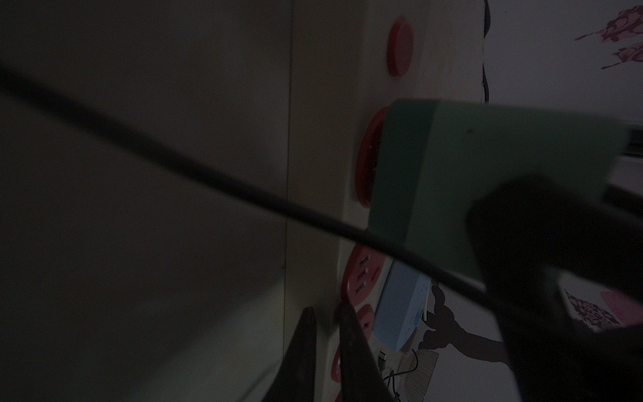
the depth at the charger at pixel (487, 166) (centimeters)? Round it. The charger at pixel (487, 166) sits about 5 centimeters away.
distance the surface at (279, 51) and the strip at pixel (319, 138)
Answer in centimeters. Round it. The distance is about 3 centimeters.
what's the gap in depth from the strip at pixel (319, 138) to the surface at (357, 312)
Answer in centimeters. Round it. Just about 4 centimeters.
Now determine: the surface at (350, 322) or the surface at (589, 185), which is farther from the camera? I'd go with the surface at (350, 322).
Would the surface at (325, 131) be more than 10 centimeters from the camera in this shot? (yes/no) no
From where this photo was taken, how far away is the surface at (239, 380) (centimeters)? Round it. About 10 centimeters from the camera.
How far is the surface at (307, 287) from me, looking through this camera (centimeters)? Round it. Around 10 centimeters.
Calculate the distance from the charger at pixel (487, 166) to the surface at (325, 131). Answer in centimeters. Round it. approx 5 centimeters
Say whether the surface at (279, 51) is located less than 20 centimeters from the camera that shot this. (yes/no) yes
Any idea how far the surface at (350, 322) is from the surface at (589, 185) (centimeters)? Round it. 7 centimeters or so.
